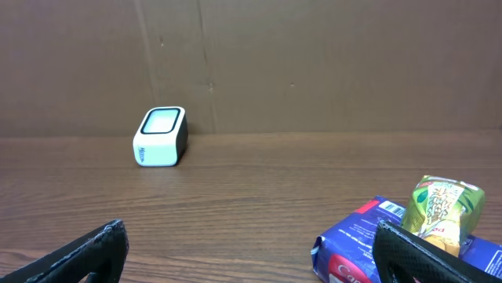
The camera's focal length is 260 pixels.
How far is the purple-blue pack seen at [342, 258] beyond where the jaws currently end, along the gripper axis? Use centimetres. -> Approximately 9.5 cm
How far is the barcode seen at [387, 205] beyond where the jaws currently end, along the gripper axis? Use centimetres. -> Approximately 16.4 cm
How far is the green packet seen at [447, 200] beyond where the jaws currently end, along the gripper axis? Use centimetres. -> Approximately 10.2 cm
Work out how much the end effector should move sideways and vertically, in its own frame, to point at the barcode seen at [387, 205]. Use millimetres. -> Right 159 mm, down 118 mm
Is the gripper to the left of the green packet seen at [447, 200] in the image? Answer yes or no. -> Yes
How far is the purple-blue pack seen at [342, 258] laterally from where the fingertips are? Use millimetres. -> Right 85 mm
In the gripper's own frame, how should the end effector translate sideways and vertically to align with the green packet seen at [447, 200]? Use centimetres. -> Right 16.7 cm, down 6.4 cm
